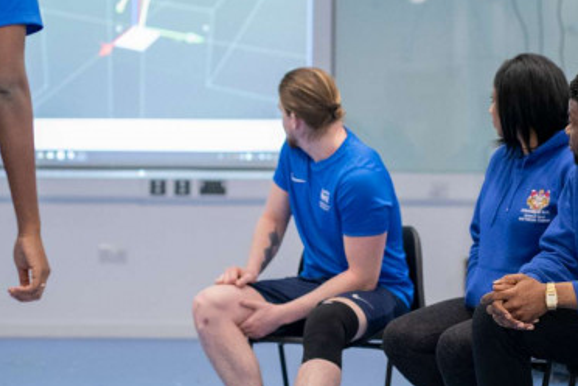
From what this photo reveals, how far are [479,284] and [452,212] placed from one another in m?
2.86

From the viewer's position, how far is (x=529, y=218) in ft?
9.42

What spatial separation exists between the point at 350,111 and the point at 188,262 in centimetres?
107

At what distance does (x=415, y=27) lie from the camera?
5.74 metres

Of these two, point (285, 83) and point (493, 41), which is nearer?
point (285, 83)

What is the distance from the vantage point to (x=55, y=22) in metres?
5.72

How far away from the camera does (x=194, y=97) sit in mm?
5720

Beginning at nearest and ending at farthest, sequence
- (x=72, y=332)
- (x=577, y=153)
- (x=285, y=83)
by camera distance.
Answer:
(x=577, y=153)
(x=285, y=83)
(x=72, y=332)

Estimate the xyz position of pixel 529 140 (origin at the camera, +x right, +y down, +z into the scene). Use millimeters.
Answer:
(593, -129, 2920)

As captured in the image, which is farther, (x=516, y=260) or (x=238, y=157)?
(x=238, y=157)

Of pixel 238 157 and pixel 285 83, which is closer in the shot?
pixel 285 83

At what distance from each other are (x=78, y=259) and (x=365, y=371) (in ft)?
5.42

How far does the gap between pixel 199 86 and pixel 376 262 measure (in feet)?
9.23

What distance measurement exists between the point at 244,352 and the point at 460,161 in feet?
9.48

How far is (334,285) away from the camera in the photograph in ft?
10.1

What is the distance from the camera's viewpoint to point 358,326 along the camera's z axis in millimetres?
2996

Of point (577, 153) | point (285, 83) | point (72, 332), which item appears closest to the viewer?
point (577, 153)

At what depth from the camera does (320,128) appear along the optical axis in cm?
316

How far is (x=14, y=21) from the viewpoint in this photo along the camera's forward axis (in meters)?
1.78

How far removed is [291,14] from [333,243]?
2.72 metres

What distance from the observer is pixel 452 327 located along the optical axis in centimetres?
288

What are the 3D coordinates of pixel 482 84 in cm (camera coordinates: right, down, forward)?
(94, -52, 575)

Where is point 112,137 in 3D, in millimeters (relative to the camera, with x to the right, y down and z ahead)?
(-845, -265, 5727)
